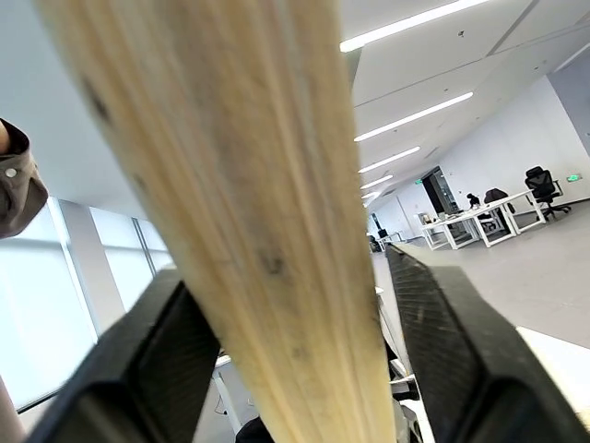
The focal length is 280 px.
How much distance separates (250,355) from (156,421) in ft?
0.076

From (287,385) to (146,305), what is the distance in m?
0.042

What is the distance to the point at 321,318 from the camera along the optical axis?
69 mm

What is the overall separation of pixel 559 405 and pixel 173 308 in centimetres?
7.0

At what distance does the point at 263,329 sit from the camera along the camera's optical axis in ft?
0.224

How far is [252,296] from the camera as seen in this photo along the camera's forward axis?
0.064 meters

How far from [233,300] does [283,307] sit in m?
0.012

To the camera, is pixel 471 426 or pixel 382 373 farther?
pixel 382 373

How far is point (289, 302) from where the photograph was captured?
6.6 centimetres

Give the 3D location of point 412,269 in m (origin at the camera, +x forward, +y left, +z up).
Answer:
(0.079, -0.030, -0.010)

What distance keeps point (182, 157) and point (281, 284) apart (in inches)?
1.32

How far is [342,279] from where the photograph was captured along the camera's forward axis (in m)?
0.067

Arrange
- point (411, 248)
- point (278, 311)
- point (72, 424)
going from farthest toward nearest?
point (411, 248)
point (278, 311)
point (72, 424)

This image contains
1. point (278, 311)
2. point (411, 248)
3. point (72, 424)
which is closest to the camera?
point (72, 424)

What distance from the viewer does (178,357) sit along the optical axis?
0.200 feet

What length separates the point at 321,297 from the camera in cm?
6.7

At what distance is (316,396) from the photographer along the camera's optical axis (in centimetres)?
7.9

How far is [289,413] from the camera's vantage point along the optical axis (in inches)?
3.20

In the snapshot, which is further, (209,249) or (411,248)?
(411,248)

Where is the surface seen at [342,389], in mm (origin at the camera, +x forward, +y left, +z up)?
(80, -10, -44)

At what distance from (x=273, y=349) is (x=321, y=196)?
0.134 feet

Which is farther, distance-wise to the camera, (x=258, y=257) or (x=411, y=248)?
(x=411, y=248)

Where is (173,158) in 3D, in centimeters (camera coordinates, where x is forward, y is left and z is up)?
(5.3, 2.5, 1.5)
